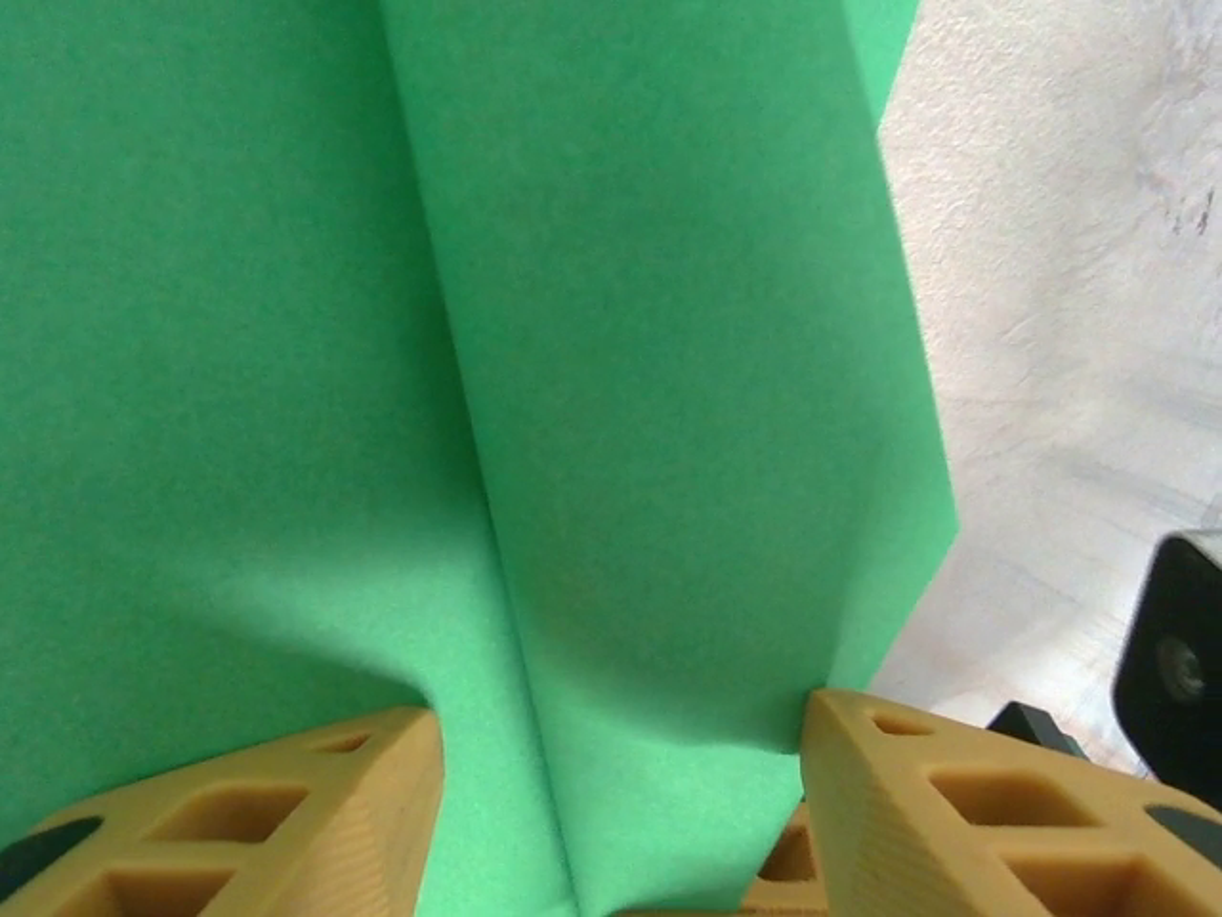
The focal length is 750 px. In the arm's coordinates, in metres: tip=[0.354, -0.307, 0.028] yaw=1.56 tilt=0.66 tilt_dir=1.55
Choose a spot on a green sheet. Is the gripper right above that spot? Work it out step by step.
Green sheet: pixel (631, 191)
Going straight down, the gripper lands at: (606, 722)
Error right in the picture ≈ 0.004 m
Error up in the picture ≈ 0.063 m
Picture right, in the arm's axes = (cos(yaw), sin(yaw)) = (cos(1.56), sin(1.56)) = (0.011, 1.000)
Picture up, in the arm's axes = (-sin(yaw), cos(yaw)) = (-1.000, 0.011)
Move = error right * picture right + error up * picture up = 0.004 * (0.011, 1.000) + 0.063 * (-1.000, 0.011) = (-0.063, 0.005) m
Goal = tip + move = (0.354, -0.307) + (-0.063, 0.005) = (0.291, -0.302) m
Distance to move = sqrt((-0.063)^2 + 0.005^2) = 0.063 m
Lined up (within 0.02 m)? 0.063 >= 0.02, so no
